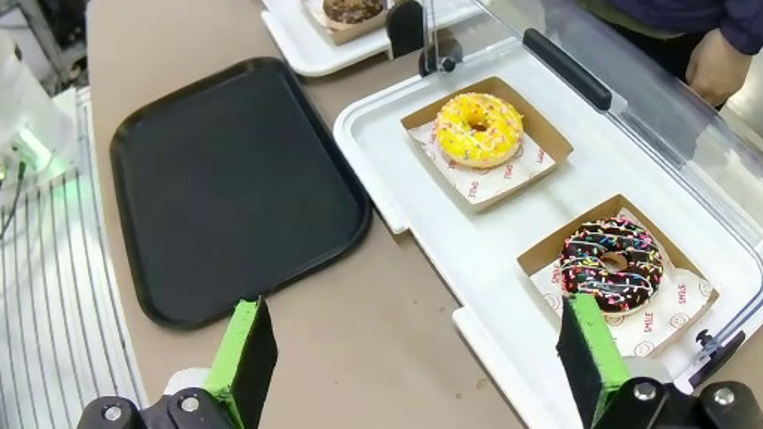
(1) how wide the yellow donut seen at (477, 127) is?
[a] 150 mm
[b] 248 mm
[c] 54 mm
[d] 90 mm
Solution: [d]
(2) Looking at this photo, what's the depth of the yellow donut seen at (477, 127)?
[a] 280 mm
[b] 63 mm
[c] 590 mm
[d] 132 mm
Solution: [c]
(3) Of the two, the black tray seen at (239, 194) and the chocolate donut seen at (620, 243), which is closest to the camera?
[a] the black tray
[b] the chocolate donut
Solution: [b]
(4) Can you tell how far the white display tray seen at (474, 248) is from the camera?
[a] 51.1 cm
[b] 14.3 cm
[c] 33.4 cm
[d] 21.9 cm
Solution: [a]
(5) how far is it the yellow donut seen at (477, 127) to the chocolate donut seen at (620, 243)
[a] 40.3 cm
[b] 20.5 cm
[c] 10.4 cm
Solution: [b]
